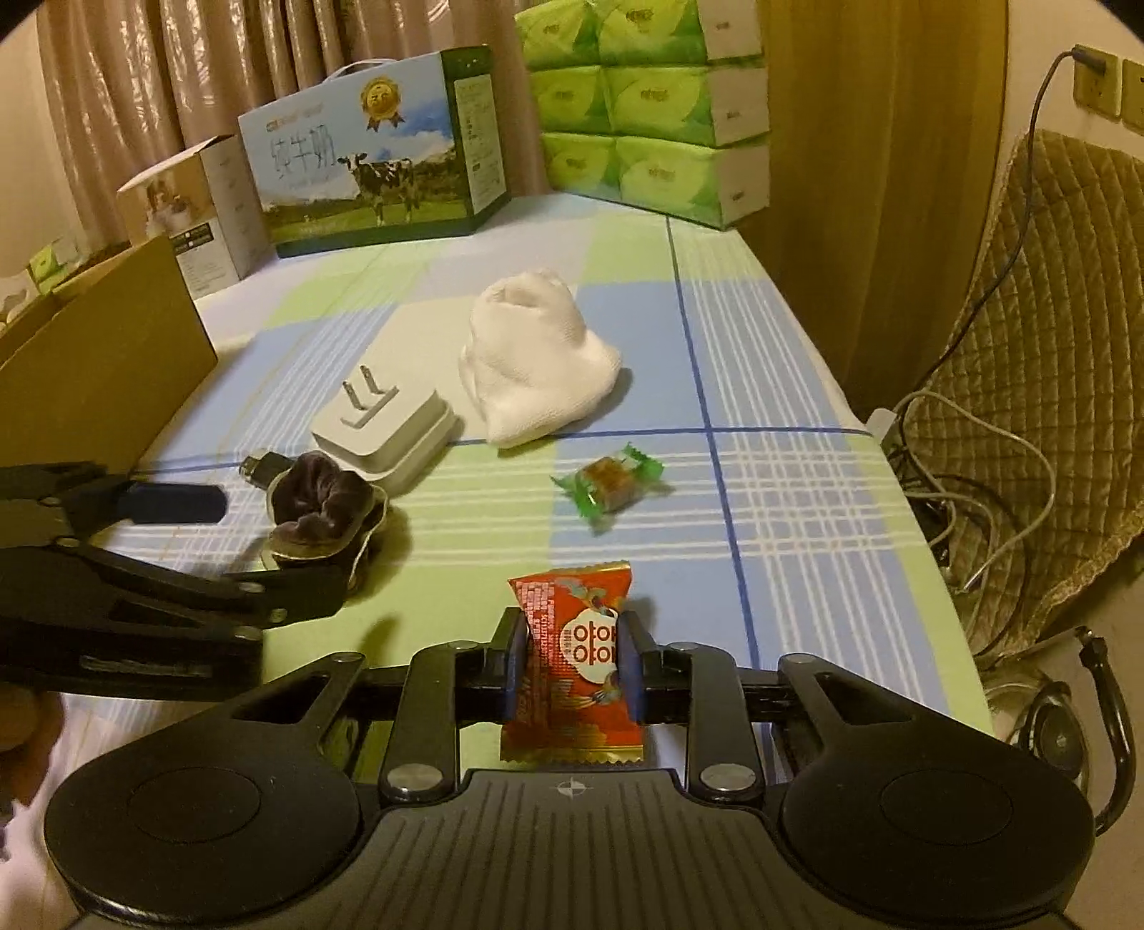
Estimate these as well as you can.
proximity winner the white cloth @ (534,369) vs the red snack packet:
red snack packet
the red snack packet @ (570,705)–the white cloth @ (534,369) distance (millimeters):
178
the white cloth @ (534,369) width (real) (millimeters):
74
